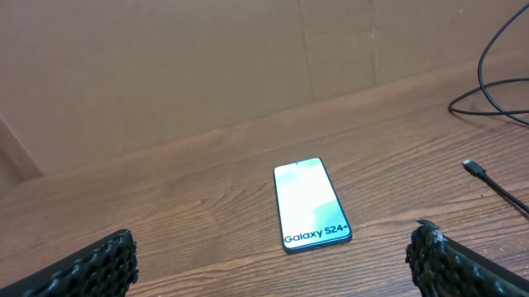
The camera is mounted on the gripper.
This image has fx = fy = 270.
Prompt: What is the remaining forward travel for the fingers to reach the phone?
a. 109 millimeters b. 73 millimeters c. 164 millimeters
Response: c. 164 millimeters

Prompt: What lateral correction lines the TCP up with the phone?
a. 57 millimeters to the right b. 57 millimeters to the left
Response: a. 57 millimeters to the right

